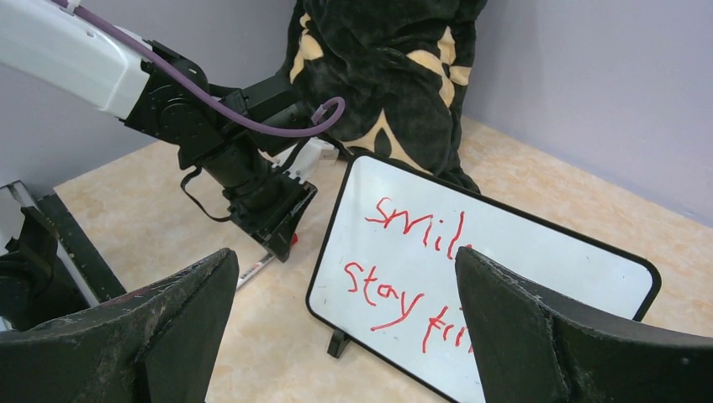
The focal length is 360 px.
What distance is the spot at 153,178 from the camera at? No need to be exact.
25 inches
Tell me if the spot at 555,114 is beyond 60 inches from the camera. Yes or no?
no
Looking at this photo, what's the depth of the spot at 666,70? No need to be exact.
21 inches
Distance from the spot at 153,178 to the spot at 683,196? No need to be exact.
36 inches
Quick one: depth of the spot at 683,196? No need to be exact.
24 inches
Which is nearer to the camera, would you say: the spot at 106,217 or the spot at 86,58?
the spot at 86,58
